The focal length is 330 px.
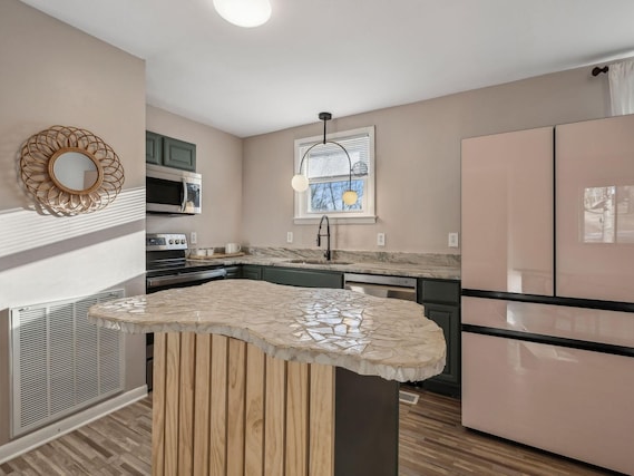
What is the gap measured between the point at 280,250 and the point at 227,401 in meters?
2.96

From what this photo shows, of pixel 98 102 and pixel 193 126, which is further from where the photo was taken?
pixel 193 126

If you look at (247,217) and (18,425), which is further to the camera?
(247,217)

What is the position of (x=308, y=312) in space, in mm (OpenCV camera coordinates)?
(-32, 269, 1177)

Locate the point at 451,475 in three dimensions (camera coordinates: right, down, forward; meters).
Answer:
(0.71, 1.25, 1.71)

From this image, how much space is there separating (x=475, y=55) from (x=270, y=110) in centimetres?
195

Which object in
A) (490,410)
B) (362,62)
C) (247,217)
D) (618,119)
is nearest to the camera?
(618,119)

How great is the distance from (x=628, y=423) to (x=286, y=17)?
2.89m

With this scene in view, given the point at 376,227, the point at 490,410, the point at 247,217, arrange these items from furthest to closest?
the point at 247,217 → the point at 376,227 → the point at 490,410

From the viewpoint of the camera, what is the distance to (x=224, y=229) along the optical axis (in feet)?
13.6

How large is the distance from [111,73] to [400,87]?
2237 millimetres

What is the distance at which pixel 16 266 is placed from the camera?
1.86 metres

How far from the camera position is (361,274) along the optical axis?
285 cm

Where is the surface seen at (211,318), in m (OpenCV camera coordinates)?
(-0.35, 0.26, 1.07)

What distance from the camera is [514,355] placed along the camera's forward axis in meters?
1.95

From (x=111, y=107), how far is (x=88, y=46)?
1.25ft

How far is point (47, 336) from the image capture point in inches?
77.7

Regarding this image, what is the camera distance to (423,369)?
72cm

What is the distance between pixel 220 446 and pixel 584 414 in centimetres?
191

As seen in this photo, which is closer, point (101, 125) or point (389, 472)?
point (389, 472)

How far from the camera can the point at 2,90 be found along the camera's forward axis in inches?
70.8

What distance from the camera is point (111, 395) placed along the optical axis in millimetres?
2317

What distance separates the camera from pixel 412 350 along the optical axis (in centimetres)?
80
